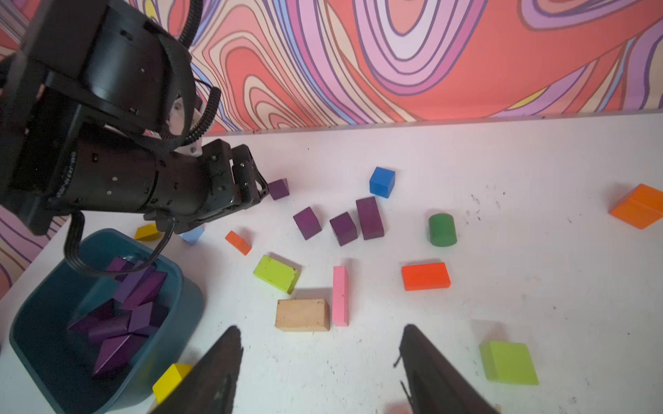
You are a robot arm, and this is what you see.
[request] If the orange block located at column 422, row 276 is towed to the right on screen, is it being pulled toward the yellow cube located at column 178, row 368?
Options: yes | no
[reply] no
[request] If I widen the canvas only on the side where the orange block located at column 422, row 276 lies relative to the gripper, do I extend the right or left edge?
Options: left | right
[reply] right
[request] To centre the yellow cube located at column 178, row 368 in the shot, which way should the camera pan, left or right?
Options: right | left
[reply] left
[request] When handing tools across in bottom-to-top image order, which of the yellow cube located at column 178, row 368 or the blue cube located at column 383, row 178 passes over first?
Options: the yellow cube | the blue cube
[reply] the yellow cube
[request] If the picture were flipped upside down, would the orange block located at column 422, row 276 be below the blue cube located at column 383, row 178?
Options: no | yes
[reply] no
